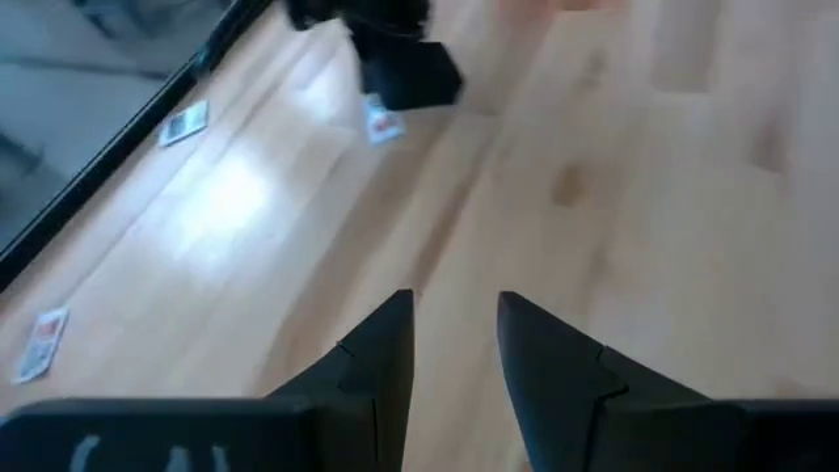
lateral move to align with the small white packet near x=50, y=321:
332 mm left.
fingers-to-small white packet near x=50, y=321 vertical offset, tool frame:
134 mm down.
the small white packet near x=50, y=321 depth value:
362 mm.
